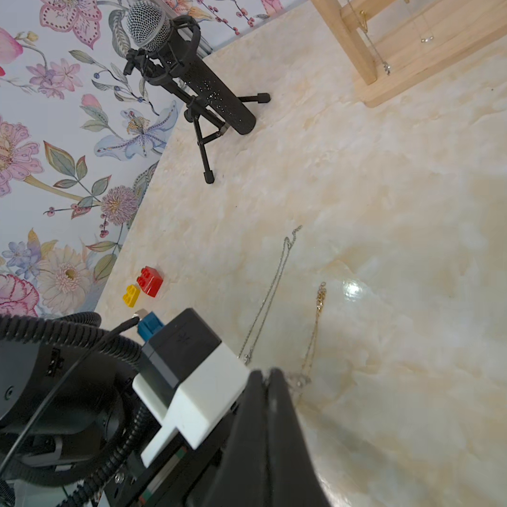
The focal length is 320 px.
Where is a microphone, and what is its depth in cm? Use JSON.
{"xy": [153, 30], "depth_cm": 37.9}
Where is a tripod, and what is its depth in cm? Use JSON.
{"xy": [214, 99], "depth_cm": 48.3}
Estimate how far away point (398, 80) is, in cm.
34.8
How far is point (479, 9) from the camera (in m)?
0.311
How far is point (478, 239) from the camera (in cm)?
25.0
